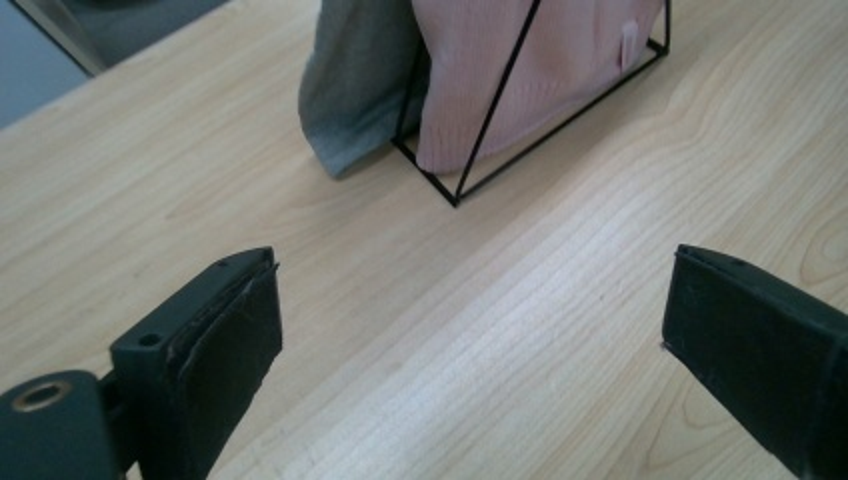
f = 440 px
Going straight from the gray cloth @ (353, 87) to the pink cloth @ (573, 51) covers 12.5 cm.
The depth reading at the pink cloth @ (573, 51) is 23.0 cm.
